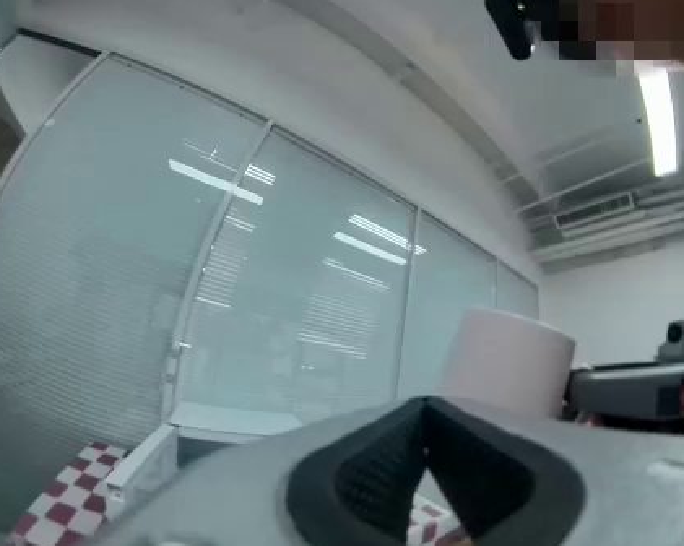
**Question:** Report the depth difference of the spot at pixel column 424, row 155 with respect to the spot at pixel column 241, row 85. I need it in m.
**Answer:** The offset in depth of the spot at pixel column 424, row 155 relative to the spot at pixel column 241, row 85 is 0.65m.

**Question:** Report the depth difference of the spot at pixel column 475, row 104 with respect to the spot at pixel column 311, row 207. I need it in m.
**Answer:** The offset in depth of the spot at pixel column 475, row 104 relative to the spot at pixel column 311, row 207 is 0.36m.

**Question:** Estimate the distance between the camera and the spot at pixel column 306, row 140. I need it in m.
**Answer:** Seen from the camera, the spot at pixel column 306, row 140 lies at a depth of 1.54m.

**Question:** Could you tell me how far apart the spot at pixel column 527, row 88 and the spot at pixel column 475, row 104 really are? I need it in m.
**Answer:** The segment joining the spot at pixel column 527, row 88 and the spot at pixel column 475, row 104 has a length of 0.53m.

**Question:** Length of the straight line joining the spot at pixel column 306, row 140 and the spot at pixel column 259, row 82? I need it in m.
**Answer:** The vector from the spot at pixel column 306, row 140 to the spot at pixel column 259, row 82 has a length of 0.55m.

